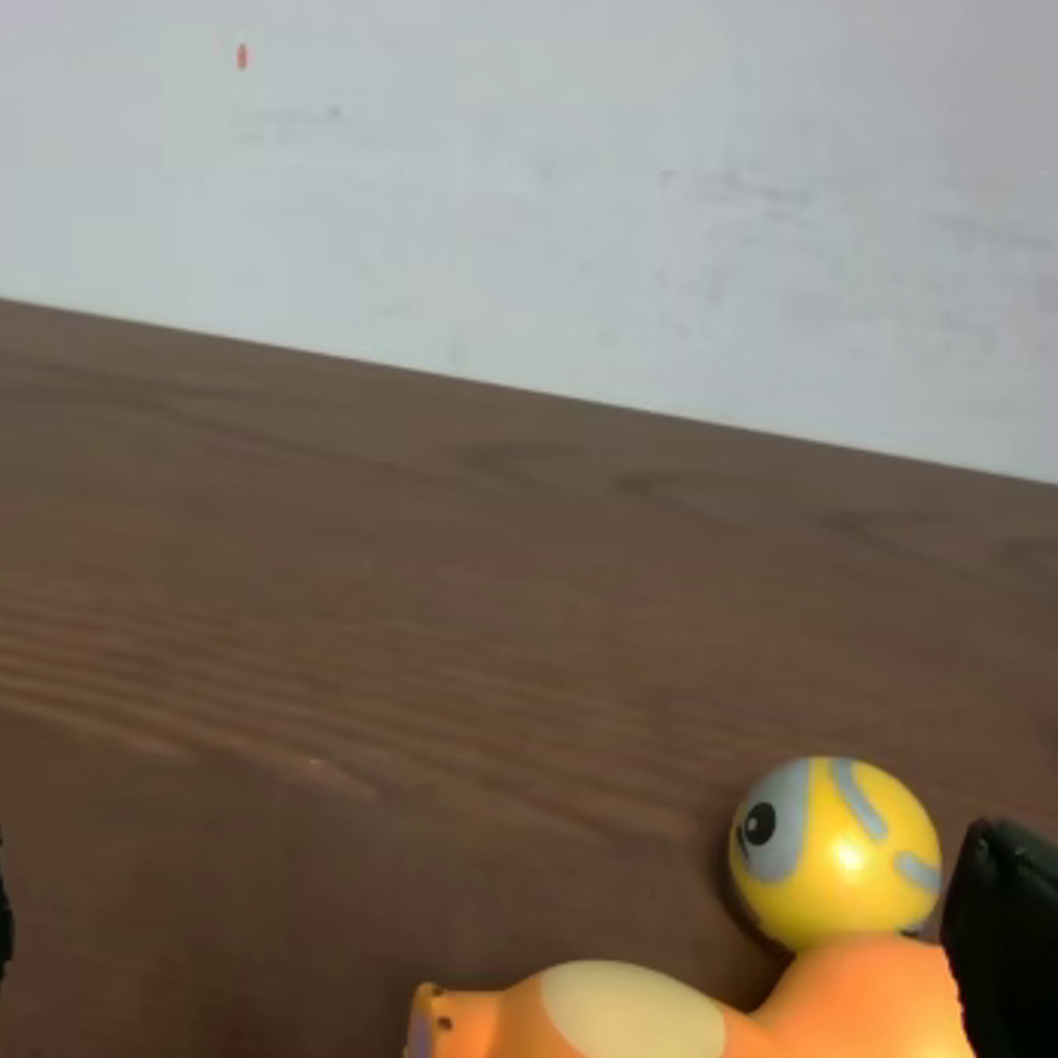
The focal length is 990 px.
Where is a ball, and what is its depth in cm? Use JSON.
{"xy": [831, 840], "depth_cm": 26.4}
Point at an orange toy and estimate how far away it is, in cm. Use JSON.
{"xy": [858, 1013], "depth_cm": 21.3}
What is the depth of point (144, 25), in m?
0.544
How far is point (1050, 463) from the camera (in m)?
0.597
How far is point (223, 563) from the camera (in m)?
0.425
